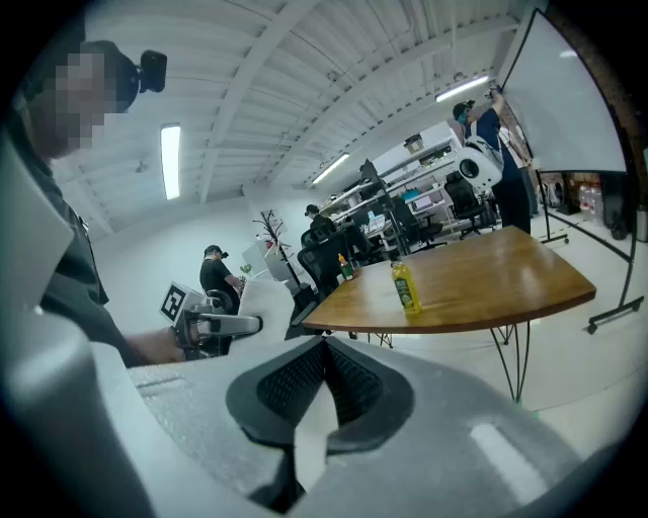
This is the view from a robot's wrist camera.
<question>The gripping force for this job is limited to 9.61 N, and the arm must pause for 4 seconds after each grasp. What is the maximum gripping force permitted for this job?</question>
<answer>The maximum permitted gripping force is 9.61 N.</answer>
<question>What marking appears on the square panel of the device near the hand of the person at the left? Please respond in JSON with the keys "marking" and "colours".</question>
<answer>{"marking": "blocky square pattern resembling a visual marker", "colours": ["black", "white"]}</answer>
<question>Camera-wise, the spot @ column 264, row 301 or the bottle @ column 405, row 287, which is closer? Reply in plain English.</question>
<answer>The spot @ column 264, row 301.</answer>
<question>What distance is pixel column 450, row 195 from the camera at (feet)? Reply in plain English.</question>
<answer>About 7.2 feet.</answer>
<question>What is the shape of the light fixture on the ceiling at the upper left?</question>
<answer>The light fixture is a long, narrow rectangle.</answer>
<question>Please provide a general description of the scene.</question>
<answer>The photo shows a bright indoor workspace with white walls and a beamed ceiling, seen through a wide-angle lens above a gripper. A wooden table with bottles on it stands in front, while office chairs, cluttered shelves and a whiteboard are visible beyond. Several people are present, including one close by at the left whose face is pixelated.</answer>
